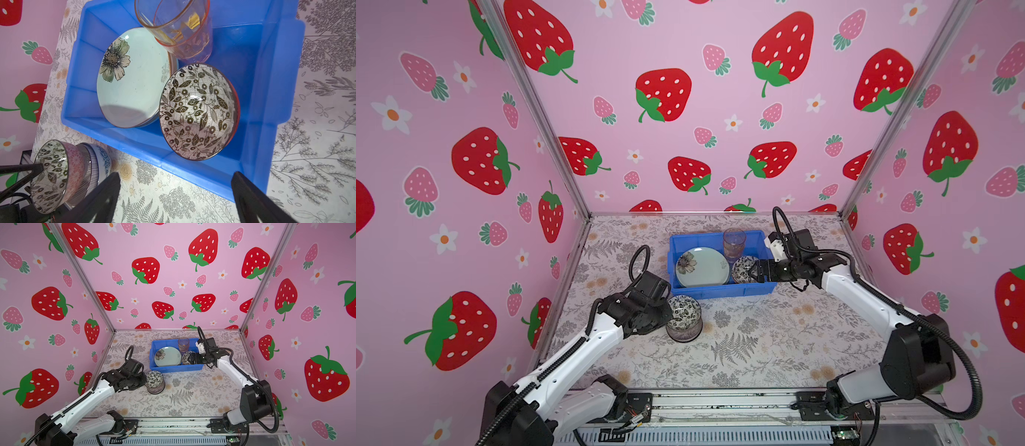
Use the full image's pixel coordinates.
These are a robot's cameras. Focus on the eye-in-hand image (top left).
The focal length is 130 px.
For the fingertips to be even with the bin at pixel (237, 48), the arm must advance 6.9 in.
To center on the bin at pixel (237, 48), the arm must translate right.
